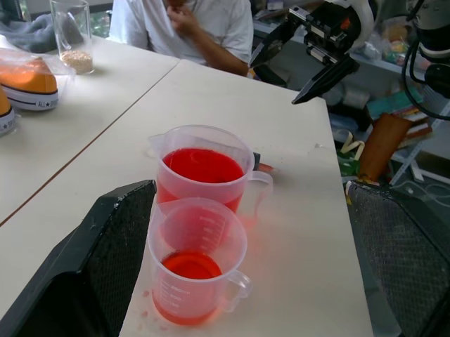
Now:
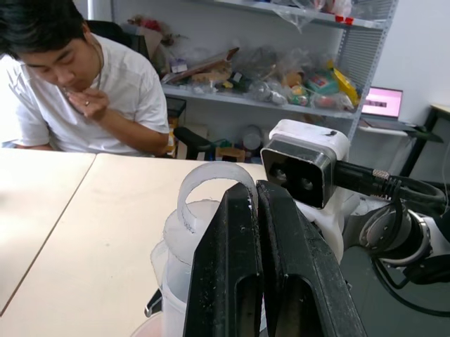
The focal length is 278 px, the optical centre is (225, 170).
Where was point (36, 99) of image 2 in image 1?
[143, 9]
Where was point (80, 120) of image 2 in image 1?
[176, 34]
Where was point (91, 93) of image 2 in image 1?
[187, 9]
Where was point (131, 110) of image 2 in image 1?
[220, 35]
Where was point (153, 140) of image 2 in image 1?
[235, 67]
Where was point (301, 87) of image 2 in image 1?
[404, 43]
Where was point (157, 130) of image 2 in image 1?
[240, 58]
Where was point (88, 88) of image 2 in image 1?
[185, 5]
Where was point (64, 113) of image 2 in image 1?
[164, 25]
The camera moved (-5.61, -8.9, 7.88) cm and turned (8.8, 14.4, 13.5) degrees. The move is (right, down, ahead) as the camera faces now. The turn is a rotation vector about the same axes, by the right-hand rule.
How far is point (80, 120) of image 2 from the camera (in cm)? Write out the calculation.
Match in image 1: (176, 34)
Lens distortion: small
Without the rotation = (176, 34) rotated by (-8.8, -14.4, -13.5) degrees = (77, 97)
Shift in y = 97 − 120 = -23 px
Pixels from centre = 97 − 170 = -73 px
Depth = (focal length × move down − pixels from centre × move ahead) / shift = (278 × (-8.9) − (-73) × 7.88) / (-23) = (-2474.2 − (-575.24)) / (-23) = -1898.96 / (-23) = 82.6 cm
